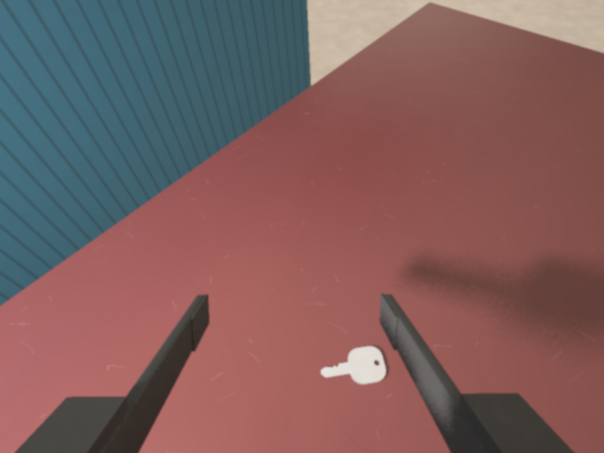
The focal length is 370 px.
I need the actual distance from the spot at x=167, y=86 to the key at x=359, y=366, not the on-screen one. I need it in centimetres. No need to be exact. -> Around 55 cm.
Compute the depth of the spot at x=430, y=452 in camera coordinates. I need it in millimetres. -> Around 229 mm.
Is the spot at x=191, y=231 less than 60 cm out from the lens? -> Yes.
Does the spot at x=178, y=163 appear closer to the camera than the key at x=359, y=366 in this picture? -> No.
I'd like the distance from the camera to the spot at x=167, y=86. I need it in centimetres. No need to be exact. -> Around 61 cm.
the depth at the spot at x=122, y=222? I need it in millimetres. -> Around 350 mm.
